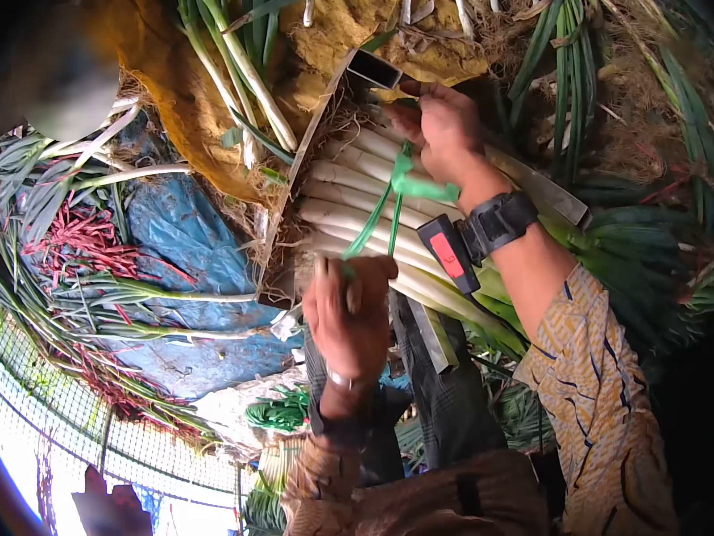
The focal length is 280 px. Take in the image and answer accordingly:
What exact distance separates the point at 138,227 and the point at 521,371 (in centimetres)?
79.8

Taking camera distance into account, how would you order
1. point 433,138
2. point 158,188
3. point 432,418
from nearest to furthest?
1. point 433,138
2. point 432,418
3. point 158,188

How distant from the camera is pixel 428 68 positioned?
43.6 cm

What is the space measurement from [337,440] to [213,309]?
2.146 ft

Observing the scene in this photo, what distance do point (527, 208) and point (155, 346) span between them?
3.673 feet

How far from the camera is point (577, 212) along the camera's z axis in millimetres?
208

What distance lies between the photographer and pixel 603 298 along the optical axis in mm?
130

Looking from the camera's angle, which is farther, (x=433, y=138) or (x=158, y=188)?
(x=158, y=188)

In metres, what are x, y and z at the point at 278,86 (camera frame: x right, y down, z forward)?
(-0.158, -0.350, 0.433)

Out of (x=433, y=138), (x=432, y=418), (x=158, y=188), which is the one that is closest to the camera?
(x=433, y=138)

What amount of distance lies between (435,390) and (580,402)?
0.362 metres

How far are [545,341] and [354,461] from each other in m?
0.222

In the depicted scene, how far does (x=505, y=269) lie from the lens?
0.188m

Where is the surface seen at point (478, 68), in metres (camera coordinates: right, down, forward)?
(0.254, -0.429, 0.433)

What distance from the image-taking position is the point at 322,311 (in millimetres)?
194

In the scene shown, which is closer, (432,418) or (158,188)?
(432,418)

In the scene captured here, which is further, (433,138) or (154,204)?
(154,204)

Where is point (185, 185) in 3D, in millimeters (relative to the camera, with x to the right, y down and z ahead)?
(-387, -180, 509)

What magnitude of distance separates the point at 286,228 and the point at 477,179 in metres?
0.170

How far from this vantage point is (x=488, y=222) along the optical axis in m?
0.181

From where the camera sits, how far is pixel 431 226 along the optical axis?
0.712 feet

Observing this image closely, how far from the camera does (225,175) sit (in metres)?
0.526

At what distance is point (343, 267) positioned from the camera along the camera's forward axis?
0.204 metres
